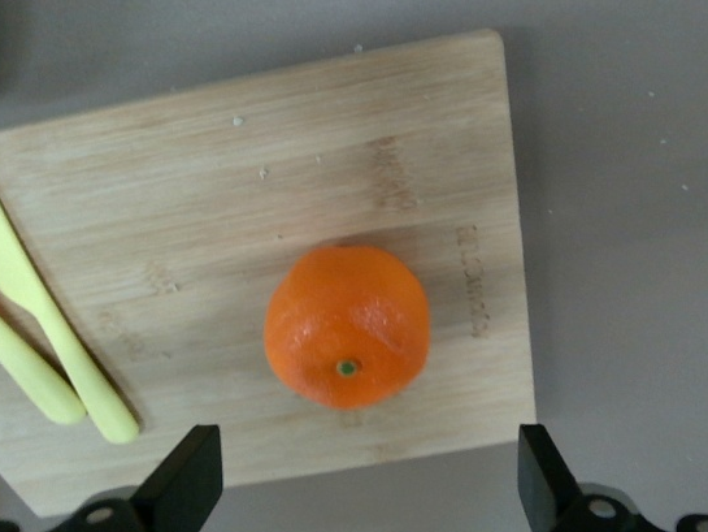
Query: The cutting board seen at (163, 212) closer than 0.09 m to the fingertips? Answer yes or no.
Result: no
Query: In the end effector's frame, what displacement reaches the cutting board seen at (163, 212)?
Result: left 0.101 m, up 0.071 m, forward 0.074 m
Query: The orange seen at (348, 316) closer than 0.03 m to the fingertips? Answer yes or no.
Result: no
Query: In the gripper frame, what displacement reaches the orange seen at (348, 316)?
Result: left 0.011 m, up 0.031 m, forward 0.039 m
